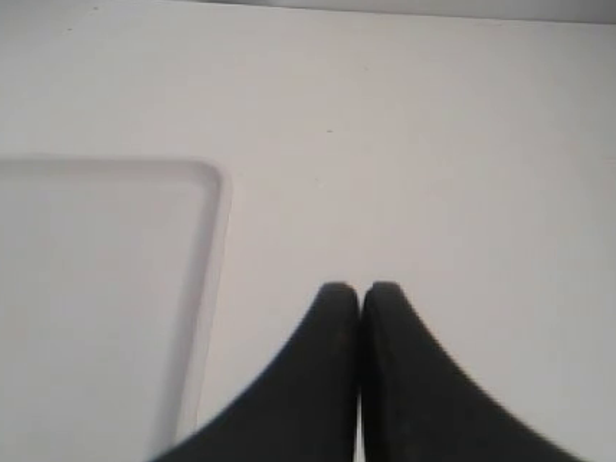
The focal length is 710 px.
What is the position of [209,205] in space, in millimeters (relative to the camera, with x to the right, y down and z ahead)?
(-62, -17, 450)

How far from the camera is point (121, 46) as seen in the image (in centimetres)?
63.4

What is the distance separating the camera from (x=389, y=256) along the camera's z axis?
414 millimetres

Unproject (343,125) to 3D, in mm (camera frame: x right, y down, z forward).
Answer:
(27, -80, 531)

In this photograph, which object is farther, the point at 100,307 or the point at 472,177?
the point at 472,177

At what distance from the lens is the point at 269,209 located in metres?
0.449

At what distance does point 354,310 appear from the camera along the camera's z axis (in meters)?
0.106

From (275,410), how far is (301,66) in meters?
0.556

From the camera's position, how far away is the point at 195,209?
0.446 metres

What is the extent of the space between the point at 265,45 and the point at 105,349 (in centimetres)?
37.2

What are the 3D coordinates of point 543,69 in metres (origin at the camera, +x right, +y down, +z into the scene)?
(0.210, -0.143, 0.614)

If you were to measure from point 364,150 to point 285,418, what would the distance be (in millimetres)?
437

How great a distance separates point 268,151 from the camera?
1.644 ft

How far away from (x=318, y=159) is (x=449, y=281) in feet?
0.474

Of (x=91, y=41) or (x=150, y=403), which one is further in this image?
(x=91, y=41)

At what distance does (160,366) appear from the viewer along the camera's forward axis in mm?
350

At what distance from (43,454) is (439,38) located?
0.507m

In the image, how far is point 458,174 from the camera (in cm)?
48.2

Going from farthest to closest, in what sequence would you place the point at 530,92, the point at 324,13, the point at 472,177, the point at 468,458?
the point at 324,13, the point at 530,92, the point at 472,177, the point at 468,458

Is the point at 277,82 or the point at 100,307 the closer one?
the point at 100,307

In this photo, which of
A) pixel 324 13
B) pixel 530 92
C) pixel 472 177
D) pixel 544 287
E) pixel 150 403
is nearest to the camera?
pixel 150 403

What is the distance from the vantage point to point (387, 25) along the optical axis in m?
0.689
